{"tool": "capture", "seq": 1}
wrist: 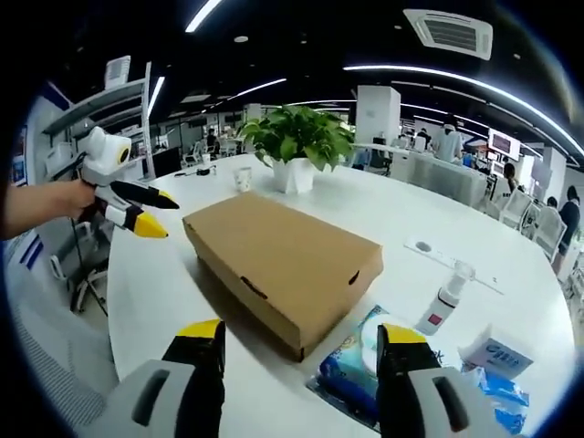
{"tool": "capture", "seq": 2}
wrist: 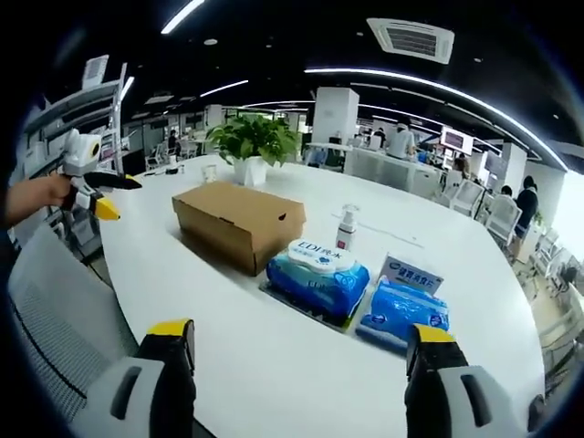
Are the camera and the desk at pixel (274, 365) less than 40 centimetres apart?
Yes
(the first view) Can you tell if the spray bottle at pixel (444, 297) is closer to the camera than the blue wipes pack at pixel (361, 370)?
No
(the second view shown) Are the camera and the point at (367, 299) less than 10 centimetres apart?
No
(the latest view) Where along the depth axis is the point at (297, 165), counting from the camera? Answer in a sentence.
The point at (297, 165) lies at roughly 122.7 centimetres from the camera.
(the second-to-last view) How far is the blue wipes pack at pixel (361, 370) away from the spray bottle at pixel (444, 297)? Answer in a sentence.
Going straight from the blue wipes pack at pixel (361, 370) to the spray bottle at pixel (444, 297) covers 11.7 centimetres.
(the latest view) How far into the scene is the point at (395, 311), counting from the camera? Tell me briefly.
The point at (395, 311) is at a depth of 21.6 centimetres.
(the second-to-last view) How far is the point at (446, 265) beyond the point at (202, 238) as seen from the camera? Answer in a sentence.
The difference in camera distance, the point at (446, 265) minus the point at (202, 238), is 8.2 centimetres.
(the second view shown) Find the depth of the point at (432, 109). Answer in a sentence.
The estimated depth of the point at (432, 109) from the camera is 402.2 centimetres.
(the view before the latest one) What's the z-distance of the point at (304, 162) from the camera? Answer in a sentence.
Seen from the camera, the point at (304, 162) lies at a depth of 59.1 centimetres.
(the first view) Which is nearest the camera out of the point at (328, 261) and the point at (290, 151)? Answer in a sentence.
The nearer to the camera, of the point at (328, 261) and the point at (290, 151), is the point at (328, 261).
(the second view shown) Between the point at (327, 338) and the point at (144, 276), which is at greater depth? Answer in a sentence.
Looking at the point at (327, 338) and the point at (144, 276), the one further back is the point at (144, 276).
